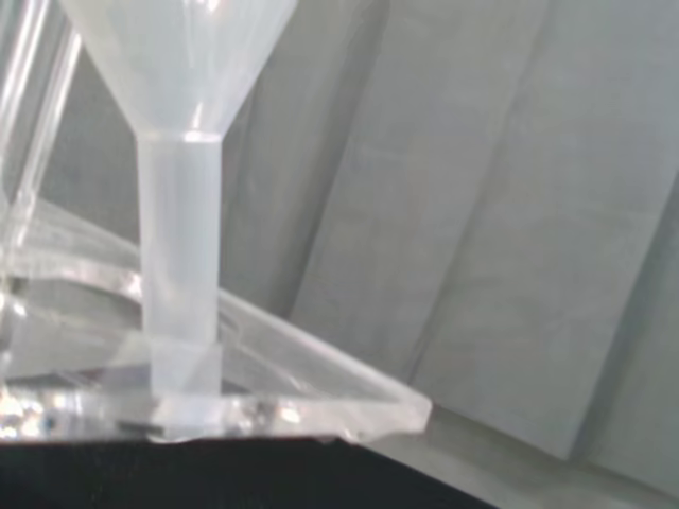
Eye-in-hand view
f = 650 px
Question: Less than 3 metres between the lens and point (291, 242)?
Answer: Yes

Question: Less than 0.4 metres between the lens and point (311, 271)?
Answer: No

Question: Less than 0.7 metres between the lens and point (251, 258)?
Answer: No

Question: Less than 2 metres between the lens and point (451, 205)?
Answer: Yes

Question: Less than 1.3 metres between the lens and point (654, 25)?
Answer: Yes

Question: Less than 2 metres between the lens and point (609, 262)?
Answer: Yes

